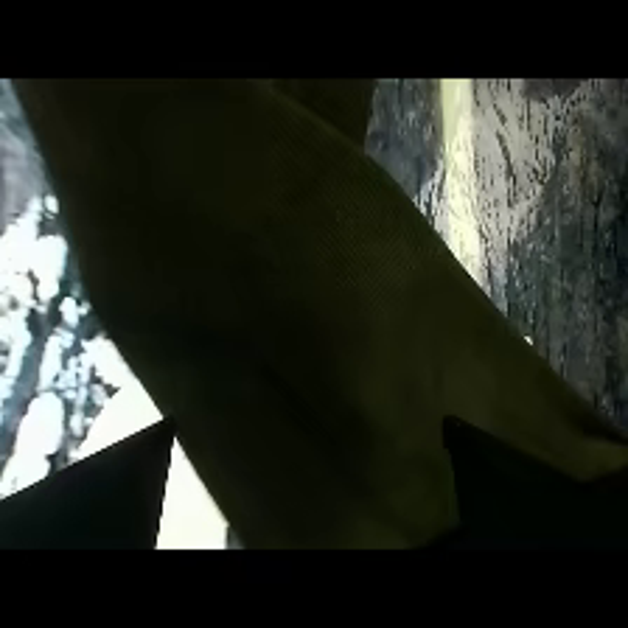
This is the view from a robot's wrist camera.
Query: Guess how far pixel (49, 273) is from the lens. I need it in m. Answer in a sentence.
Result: From the lens, pixel (49, 273) is about 0.218 m away.
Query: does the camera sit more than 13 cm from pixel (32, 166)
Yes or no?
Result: yes
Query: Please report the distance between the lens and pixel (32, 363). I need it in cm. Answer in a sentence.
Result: Pixel (32, 363) is at a depth of 21.4 cm.
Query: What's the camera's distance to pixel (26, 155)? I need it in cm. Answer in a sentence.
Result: Pixel (26, 155) is at a depth of 21.6 cm.
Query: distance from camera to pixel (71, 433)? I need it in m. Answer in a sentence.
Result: From the viewpoint of this photo, pixel (71, 433) is 0.218 m away.
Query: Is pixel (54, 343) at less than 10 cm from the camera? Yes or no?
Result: no
